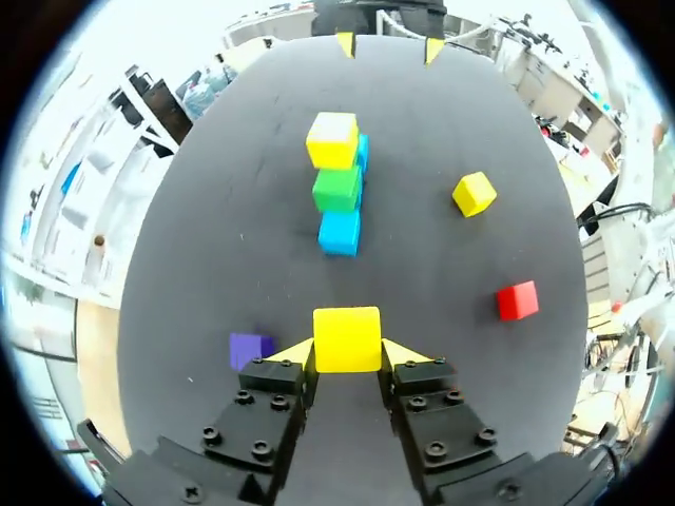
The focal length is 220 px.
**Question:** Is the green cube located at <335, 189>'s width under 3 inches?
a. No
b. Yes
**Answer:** b

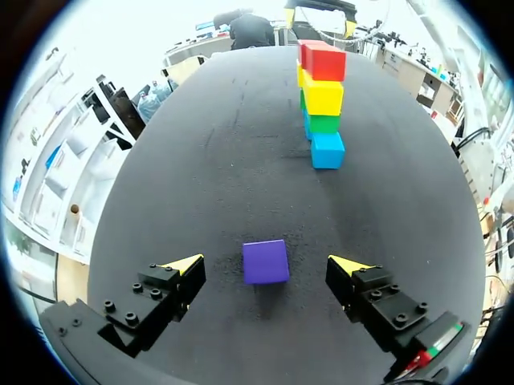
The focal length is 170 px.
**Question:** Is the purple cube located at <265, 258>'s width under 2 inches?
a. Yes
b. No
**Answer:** a

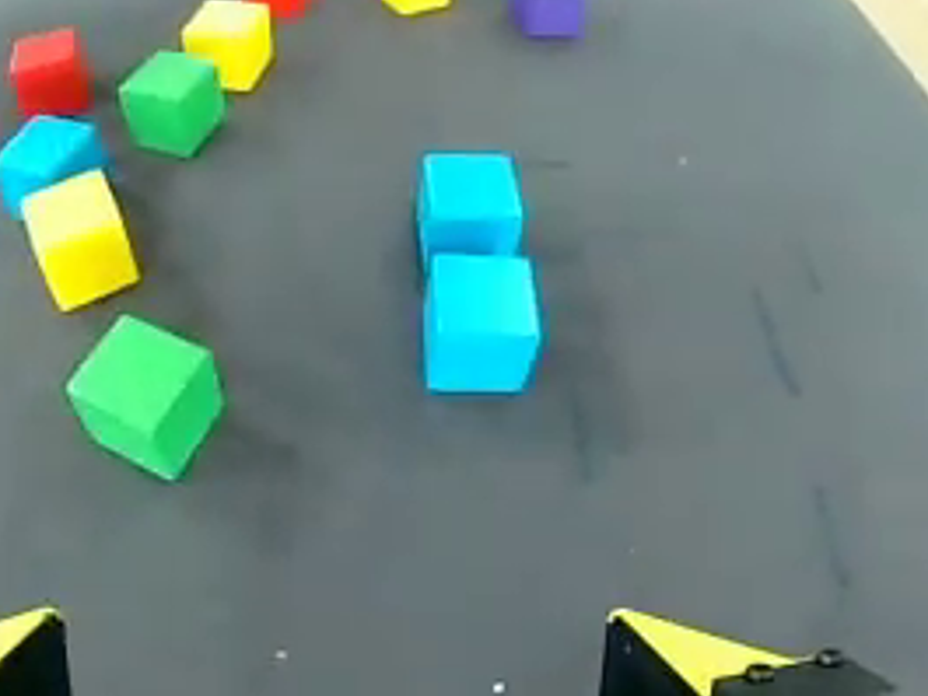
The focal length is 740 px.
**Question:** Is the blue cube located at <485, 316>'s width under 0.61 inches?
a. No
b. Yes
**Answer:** a

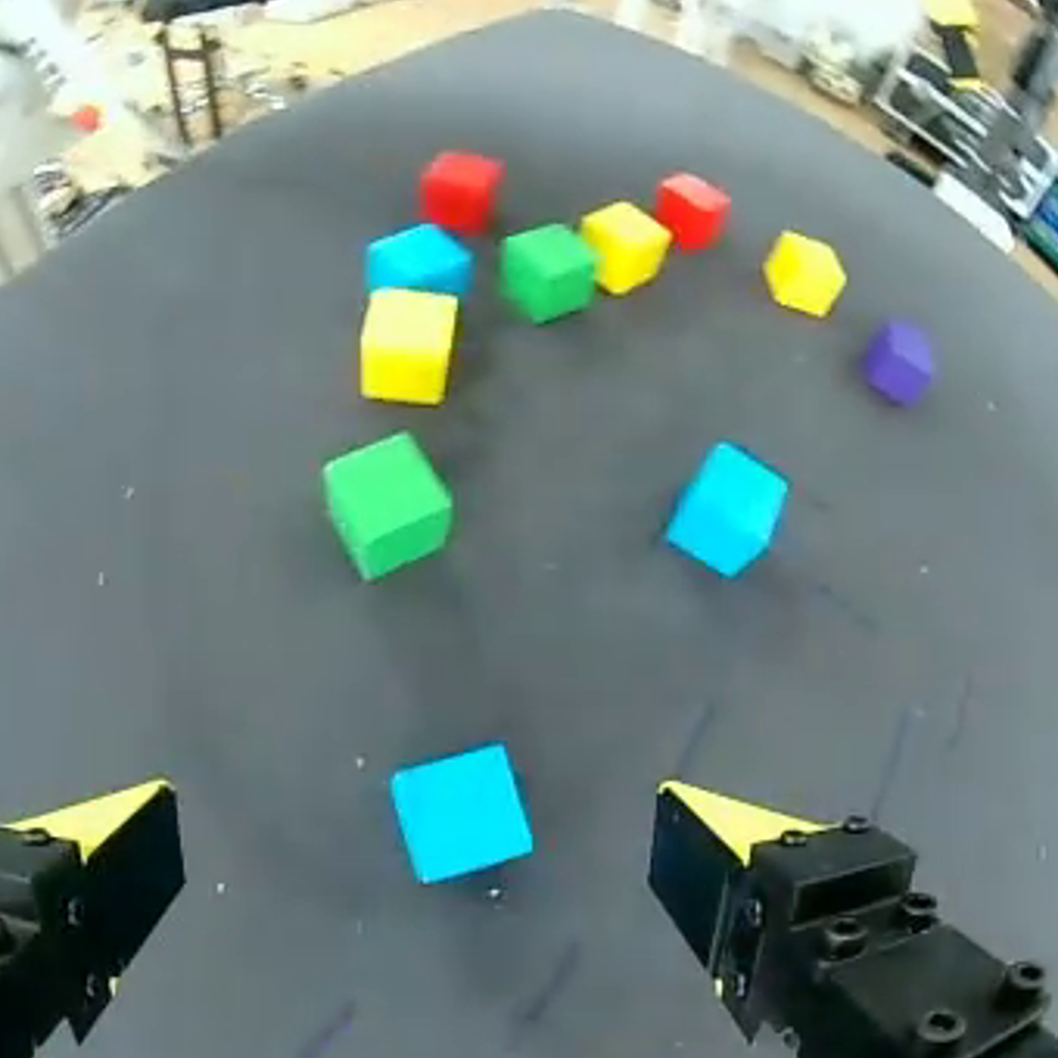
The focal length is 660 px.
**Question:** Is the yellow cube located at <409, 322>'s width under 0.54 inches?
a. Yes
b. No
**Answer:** b

